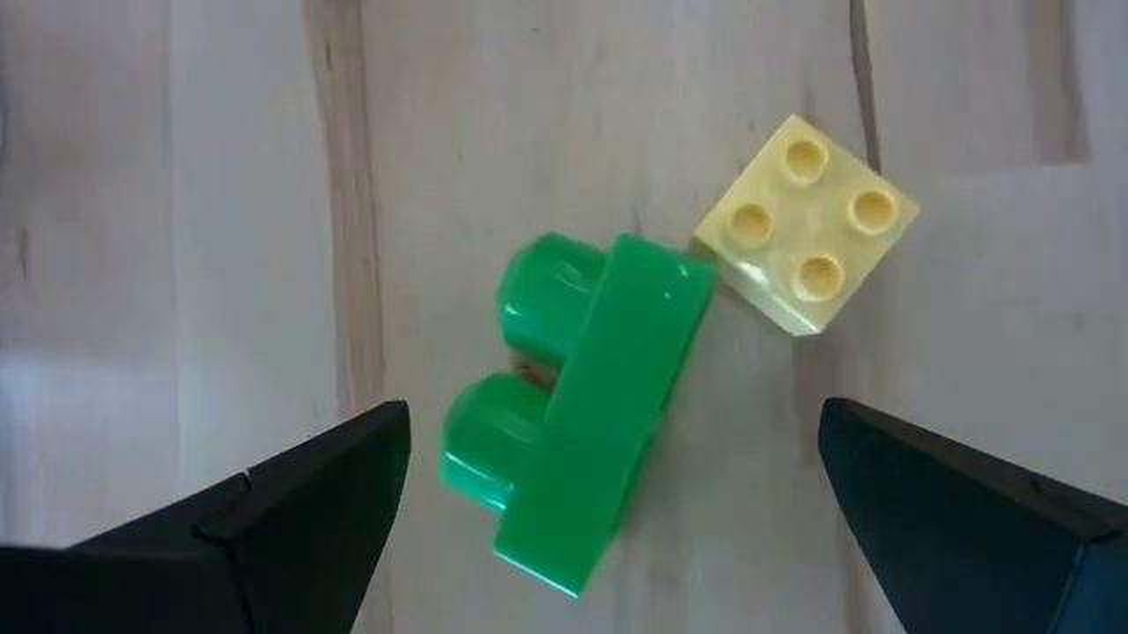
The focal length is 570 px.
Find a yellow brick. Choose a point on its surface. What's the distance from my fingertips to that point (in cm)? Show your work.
Where the fingertips would meet: pixel (621, 422), depth ≈ 11.0 cm
Yellow brick: pixel (808, 219), depth ≈ 10.9 cm
Ahead = object depth - fingertip depth = 10.9 - 11.0 = -0.1 cm
Right of the fingertips ≈ 3.6 cm
Down from the fingertips ≈ -3.9 cm
Distance = √(ahead² + right² + down²) = √((-0.1)² + 3.6² + (-3.9)²) = 5.3 cm
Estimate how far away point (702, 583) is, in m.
0.127
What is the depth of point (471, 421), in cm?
11.1
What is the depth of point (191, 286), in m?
0.145
